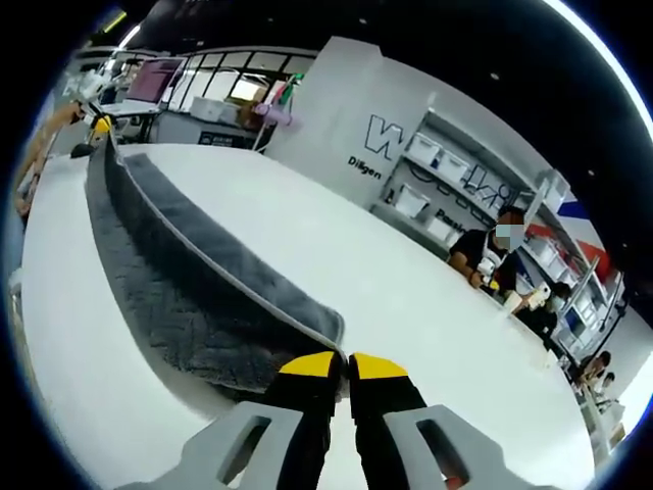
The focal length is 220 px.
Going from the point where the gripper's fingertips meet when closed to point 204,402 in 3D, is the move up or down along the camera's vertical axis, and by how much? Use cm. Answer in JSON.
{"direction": "down", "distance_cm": 6.7}

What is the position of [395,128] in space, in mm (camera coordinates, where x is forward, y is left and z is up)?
(2281, -700, 1574)

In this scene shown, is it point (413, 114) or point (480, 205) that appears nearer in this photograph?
point (480, 205)

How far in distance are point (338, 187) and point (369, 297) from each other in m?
2.524

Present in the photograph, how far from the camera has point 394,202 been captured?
7.175 ft

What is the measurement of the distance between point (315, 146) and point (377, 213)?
121.2 cm

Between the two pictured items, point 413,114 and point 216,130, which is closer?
point 216,130

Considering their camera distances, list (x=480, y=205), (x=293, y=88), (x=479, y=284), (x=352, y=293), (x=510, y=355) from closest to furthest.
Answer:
(x=352, y=293) < (x=510, y=355) < (x=479, y=284) < (x=480, y=205) < (x=293, y=88)

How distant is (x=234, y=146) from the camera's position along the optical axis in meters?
2.219

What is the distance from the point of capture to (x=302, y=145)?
8.498 feet

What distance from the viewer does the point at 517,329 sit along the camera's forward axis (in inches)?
29.61

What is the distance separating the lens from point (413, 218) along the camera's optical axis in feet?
6.968

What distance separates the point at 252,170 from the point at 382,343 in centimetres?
73.7

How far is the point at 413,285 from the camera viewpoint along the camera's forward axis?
544 millimetres

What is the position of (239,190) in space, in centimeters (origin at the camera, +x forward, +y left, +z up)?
(51.6, 26.7, 17.3)

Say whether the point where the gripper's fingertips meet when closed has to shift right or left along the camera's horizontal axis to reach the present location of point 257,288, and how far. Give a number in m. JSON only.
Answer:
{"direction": "left", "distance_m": 0.110}

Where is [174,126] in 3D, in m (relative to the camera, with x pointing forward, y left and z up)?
(1.647, 1.944, 1.529)

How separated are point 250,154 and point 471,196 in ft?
6.229

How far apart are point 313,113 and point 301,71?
139.6cm

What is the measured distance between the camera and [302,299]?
0.275m

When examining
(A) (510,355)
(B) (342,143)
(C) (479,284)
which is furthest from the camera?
(B) (342,143)

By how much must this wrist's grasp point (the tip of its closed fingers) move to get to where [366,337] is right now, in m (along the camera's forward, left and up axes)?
(0.167, -0.029, -0.064)

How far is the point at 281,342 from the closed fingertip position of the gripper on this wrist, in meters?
0.050

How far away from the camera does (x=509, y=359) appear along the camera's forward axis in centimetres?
43.9

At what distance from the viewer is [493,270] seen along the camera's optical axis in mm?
867

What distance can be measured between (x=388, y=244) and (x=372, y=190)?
204.1cm

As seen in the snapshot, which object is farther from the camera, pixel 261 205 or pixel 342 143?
pixel 342 143
